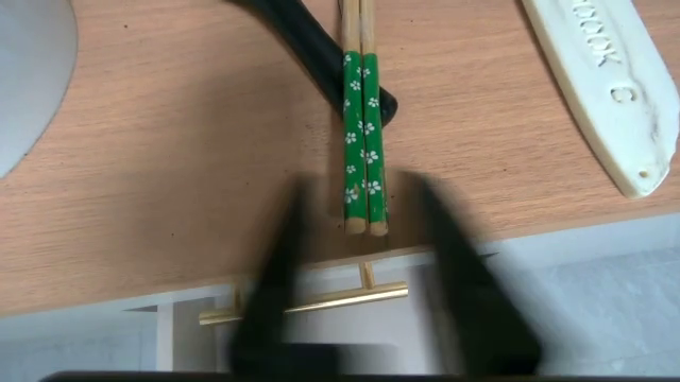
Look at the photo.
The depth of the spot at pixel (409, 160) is 16.4 cm.
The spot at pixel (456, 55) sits 18.8 cm from the camera.
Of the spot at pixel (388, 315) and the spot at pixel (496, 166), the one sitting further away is the spot at pixel (388, 315).
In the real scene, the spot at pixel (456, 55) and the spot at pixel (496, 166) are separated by 6.6 cm, point to point.
